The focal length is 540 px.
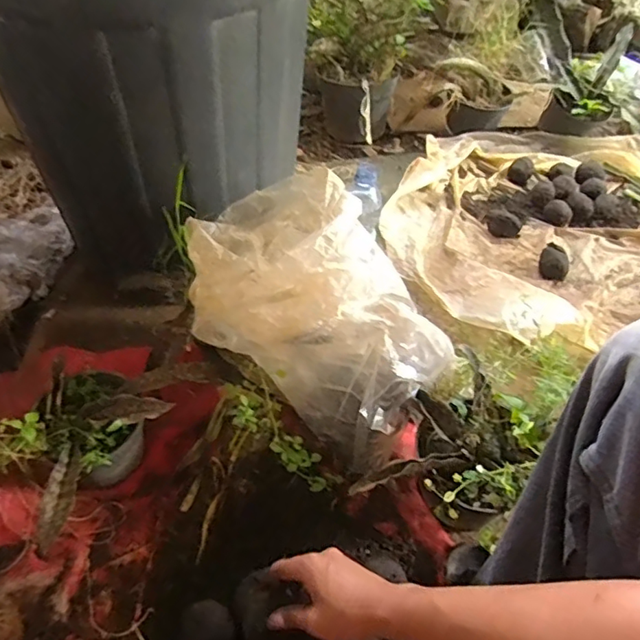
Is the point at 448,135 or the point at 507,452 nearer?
the point at 507,452

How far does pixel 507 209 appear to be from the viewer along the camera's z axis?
1.10 metres

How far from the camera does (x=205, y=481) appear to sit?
2.314 ft

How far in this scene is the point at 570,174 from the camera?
1155mm

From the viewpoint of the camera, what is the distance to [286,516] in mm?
686

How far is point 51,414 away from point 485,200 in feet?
2.94

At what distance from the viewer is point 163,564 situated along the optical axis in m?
0.64

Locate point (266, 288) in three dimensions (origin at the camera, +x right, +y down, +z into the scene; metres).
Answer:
(-0.057, -0.034, 0.585)

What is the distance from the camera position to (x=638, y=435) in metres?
0.35

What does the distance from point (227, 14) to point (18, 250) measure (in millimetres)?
589

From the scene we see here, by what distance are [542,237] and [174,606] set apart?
2.907 ft

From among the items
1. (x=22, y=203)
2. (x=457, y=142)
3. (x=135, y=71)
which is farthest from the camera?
(x=457, y=142)

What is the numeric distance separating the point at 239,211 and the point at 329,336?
0.26 meters

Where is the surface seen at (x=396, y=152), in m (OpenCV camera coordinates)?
(0.179, -0.393, 1.272)

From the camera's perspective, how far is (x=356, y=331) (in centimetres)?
60.5

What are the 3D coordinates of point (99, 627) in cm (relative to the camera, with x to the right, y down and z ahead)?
(-24.3, 34.0, 60.0)

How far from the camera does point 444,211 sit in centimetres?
108.3

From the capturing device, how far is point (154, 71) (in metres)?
0.59

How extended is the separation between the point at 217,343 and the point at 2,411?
0.34 meters

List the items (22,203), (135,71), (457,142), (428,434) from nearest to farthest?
(135,71), (428,434), (22,203), (457,142)

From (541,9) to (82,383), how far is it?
129.1 cm

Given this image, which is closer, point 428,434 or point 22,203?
point 428,434
